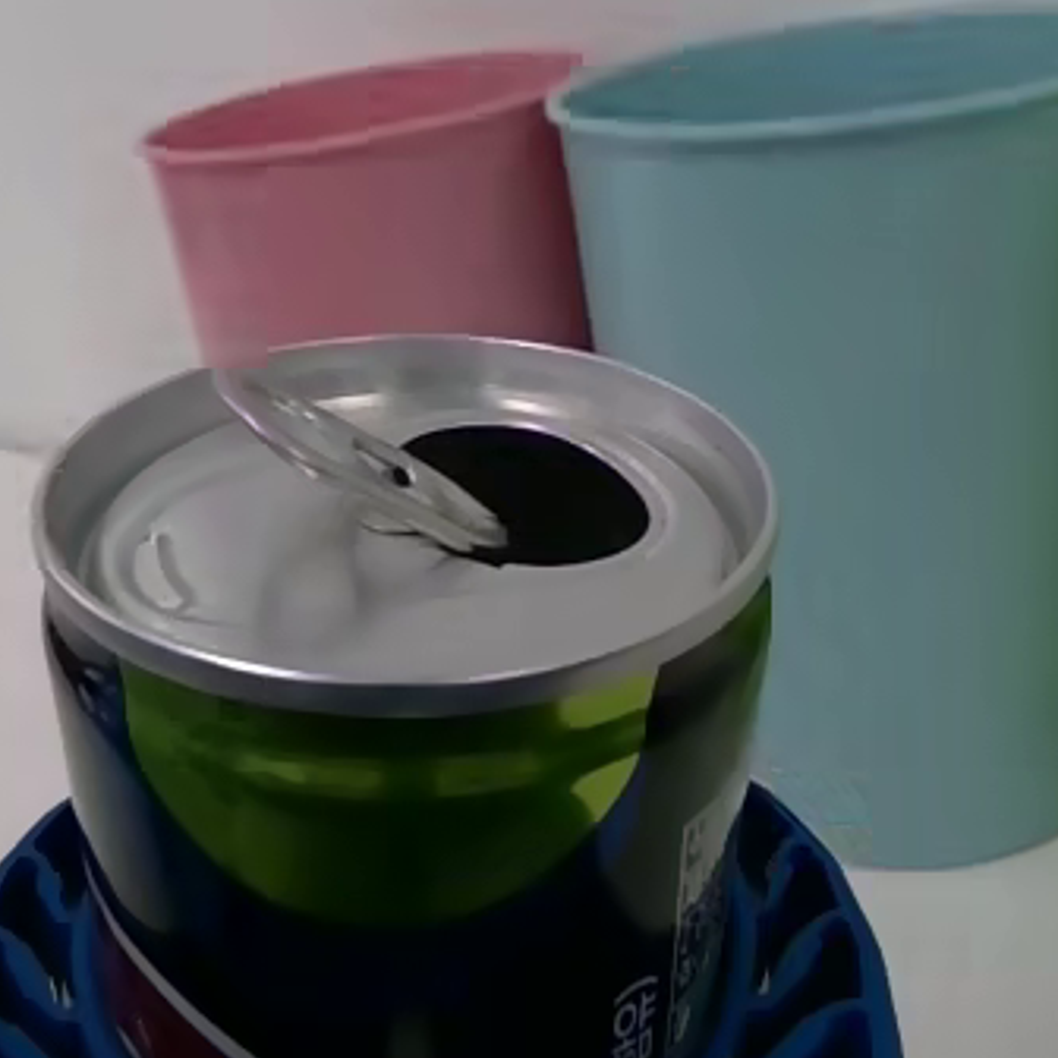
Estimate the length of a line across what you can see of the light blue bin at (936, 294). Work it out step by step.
Physical size ≈ 26.5 cm
Edges: (859, 20), (859, 861)
Size in the image = 861 - 20 = 841 px
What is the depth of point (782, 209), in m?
0.29
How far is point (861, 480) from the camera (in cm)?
31.7
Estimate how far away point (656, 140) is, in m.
0.30
